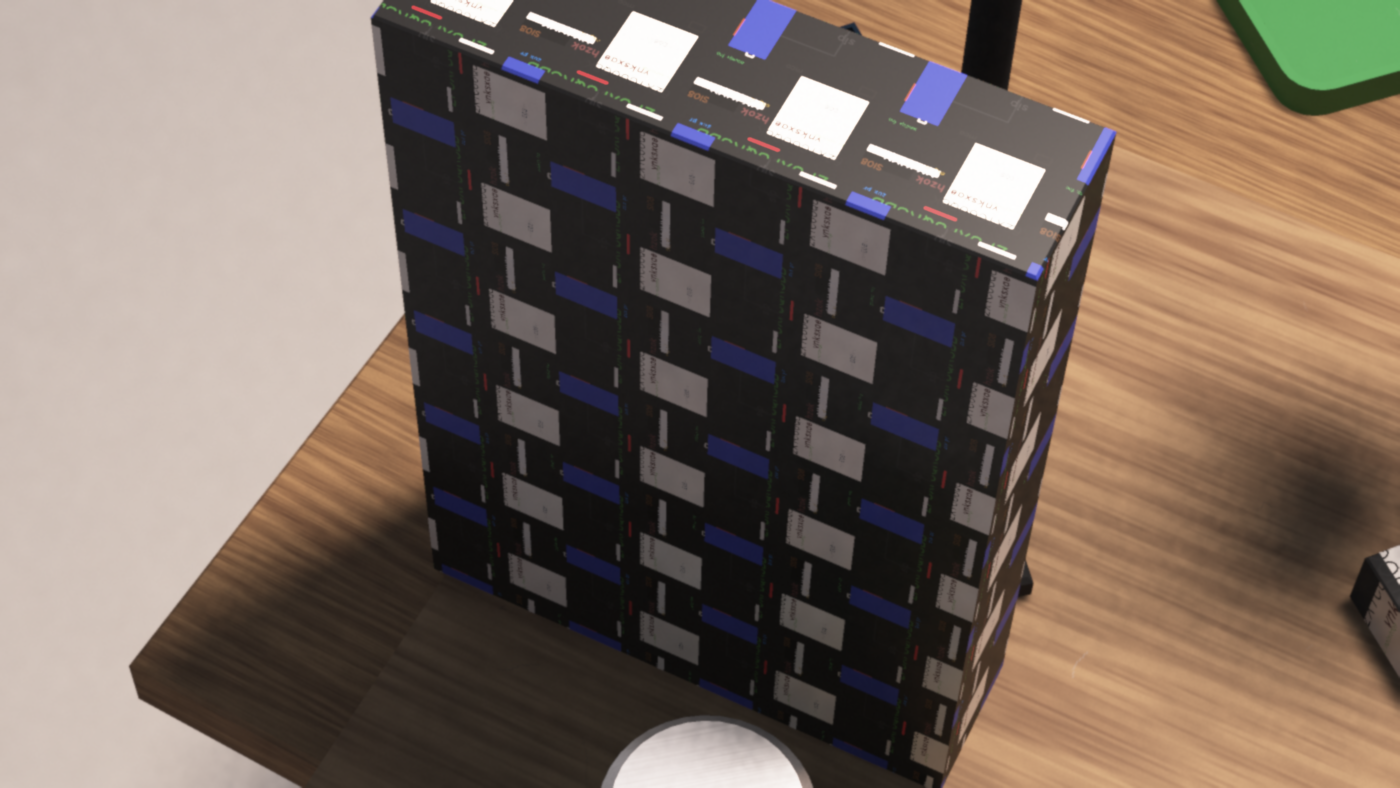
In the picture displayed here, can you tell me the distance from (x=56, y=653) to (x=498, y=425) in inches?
41.11

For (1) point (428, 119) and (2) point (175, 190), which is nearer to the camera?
(1) point (428, 119)

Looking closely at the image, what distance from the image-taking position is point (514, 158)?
0.82m

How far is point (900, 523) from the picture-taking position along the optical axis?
87.3 centimetres

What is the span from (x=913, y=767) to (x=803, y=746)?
4.1 cm

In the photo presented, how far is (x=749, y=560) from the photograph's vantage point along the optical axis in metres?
0.93

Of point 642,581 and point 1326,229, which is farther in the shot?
point 1326,229

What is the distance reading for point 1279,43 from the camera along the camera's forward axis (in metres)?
1.19

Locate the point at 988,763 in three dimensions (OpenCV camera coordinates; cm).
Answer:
(10.0, 12.8, 100.3)

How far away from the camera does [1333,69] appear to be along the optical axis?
118.4 cm

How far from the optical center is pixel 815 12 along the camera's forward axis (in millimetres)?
1200

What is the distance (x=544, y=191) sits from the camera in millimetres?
824

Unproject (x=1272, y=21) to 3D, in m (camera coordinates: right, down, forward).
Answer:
(0.238, -0.155, 1.198)

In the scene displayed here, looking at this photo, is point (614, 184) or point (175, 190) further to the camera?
point (175, 190)

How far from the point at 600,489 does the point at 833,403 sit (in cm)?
12.8

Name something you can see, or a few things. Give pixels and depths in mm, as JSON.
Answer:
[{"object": "box", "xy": [737, 343], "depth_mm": 838}]

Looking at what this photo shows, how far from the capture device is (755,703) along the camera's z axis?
100.7 centimetres

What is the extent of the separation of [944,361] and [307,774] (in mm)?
329
